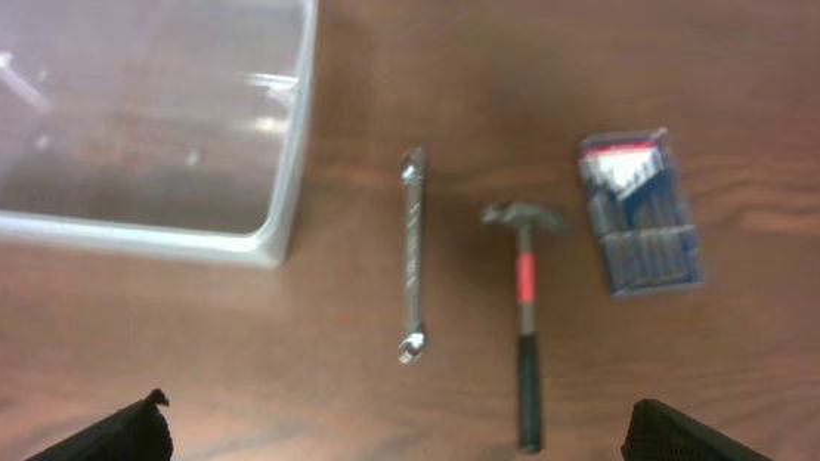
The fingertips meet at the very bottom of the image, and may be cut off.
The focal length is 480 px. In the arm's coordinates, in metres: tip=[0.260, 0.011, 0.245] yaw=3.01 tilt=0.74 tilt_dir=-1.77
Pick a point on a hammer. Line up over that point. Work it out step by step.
Hammer: at (520, 214)
Going straight down, the gripper lands at: (372, 422)
Gap right in the image: about 0.112 m
Gap up in the image: about 0.153 m
Image right, in the arm's axes = (cos(yaw), sin(yaw)) = (cos(3.01), sin(3.01)) = (-0.991, 0.131)
Image up, in the arm's axes = (-sin(yaw), cos(yaw)) = (-0.131, -0.991)
Move = gap right * image right + gap up * image up = 0.112 * (-0.991, 0.131) + 0.153 * (-0.131, -0.991) = (-0.131, -0.137) m
New position = tip + move = (0.260, 0.011) + (-0.131, -0.137) = (0.129, -0.126) m
Distance to move = sqrt((-0.131)^2 + (-0.137)^2) = 0.190 m
Lined up before the move (within 0.02 m)? 0.190 >= 0.02, so no
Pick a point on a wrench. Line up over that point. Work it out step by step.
Wrench: at (415, 157)
Going straight down, the gripper lands at: (372, 422)
Gap right in the image: about 0.031 m
Gap up in the image: about 0.205 m
Image right, in the arm's axes = (cos(yaw), sin(yaw)) = (cos(3.01), sin(3.01)) = (-0.991, 0.131)
Image up, in the arm's axes = (-sin(yaw), cos(yaw)) = (-0.131, -0.991)
Move = gap right * image right + gap up * image up = 0.031 * (-0.991, 0.131) + 0.205 * (-0.131, -0.991) = (-0.058, -0.199) m
New position = tip + move = (0.260, 0.011) + (-0.058, -0.199) = (0.202, -0.188) m
Distance to move = sqrt((-0.058)^2 + (-0.199)^2) = 0.207 m
Lined up before the move (within 0.02 m)? 0.207 >= 0.02, so no
